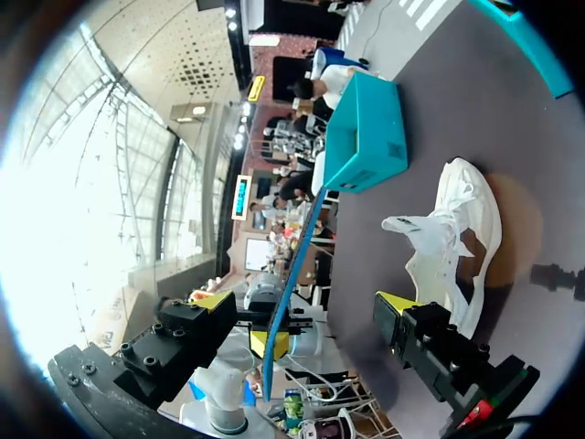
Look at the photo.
Is the surface at x=156, y=248 at a shallower depth than the surface at x=389, y=108? -> No.
Is the surface at x=242, y=162 at a shallower depth than the surface at x=281, y=148? -> No.
Distance between the surface at x=281, y=148 and the surface at x=156, y=248 please
No need to be exact. -> The segment joining the surface at x=281, y=148 and the surface at x=156, y=248 has a length of 4.9 m.
How much distance separates the camera from the surface at x=166, y=136? No need to be exact. -> The surface at x=166, y=136 appears at a camera distance of 4.8 m.
Quick one: depth of the surface at x=283, y=146? No need to be exact. -> The distance from the camera to the surface at x=283, y=146 is 4.9 m.
Tell me if the surface at x=243, y=65 is beyond 3 m from the camera. -> Yes.
